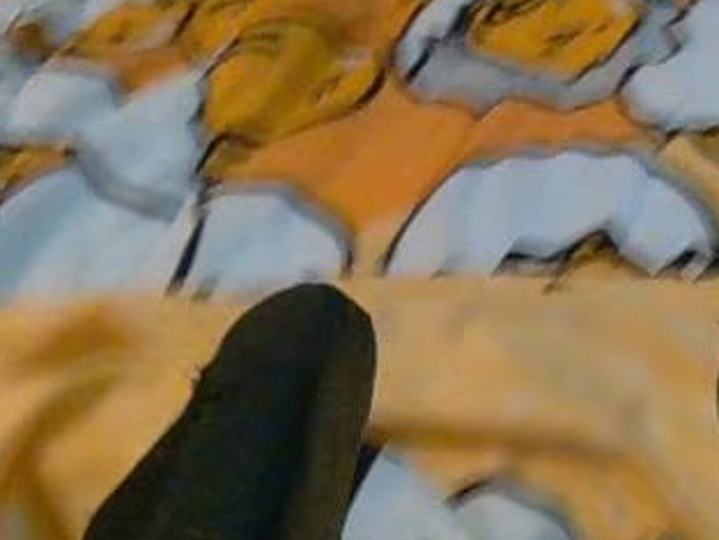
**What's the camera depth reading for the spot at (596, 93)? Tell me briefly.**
Its depth is about 19 inches.

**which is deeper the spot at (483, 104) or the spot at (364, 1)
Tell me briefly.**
The spot at (364, 1), I'd say.

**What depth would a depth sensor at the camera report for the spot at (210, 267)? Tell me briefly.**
It's 17 inches away.

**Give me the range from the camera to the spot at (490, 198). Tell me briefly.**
Approximately 17 inches.

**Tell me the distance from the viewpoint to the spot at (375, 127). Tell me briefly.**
Roughly 20 inches.

